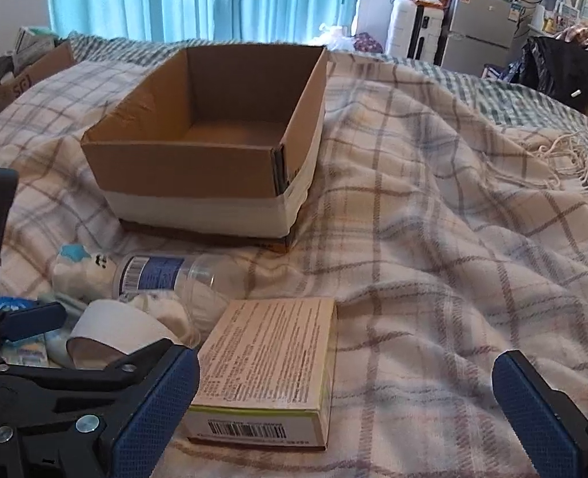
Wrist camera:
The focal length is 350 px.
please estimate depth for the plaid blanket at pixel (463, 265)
about 0.224 m
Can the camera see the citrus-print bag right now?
no
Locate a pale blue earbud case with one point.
no pale blue earbud case in view
